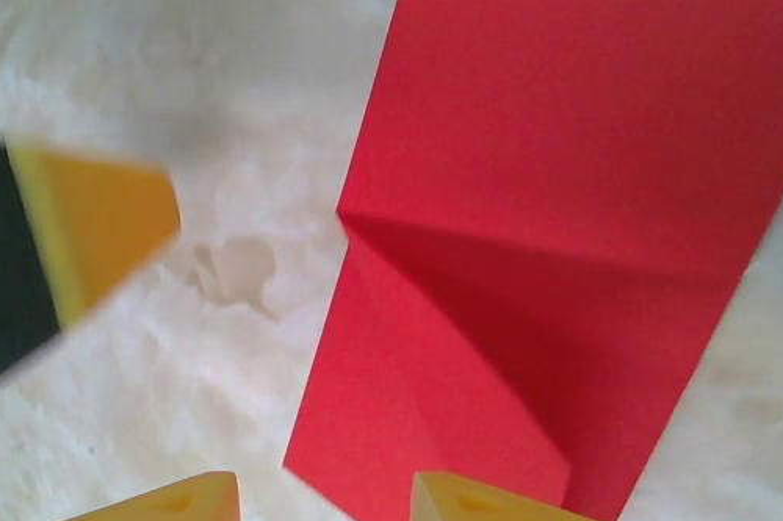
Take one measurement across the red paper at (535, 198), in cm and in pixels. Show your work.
Physical span ≈ 10.0 cm
Edge pixels: (357, 147), (747, 259)
Span in pixels = √((747 − 357)² + (259 − 147)²) = 406 px
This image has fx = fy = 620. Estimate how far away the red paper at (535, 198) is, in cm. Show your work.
Distance = focal length × physical span ÷ span in pixels = 620 × 10.0 ÷ 406 = 15.3 cm
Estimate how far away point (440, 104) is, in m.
0.164
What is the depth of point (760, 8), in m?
0.122
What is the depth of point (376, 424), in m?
0.184
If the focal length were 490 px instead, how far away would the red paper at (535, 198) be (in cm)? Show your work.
Distance = focal length × physical span ÷ span in pixels = 490 × 10.0 ÷ 406 = 12.1 cm
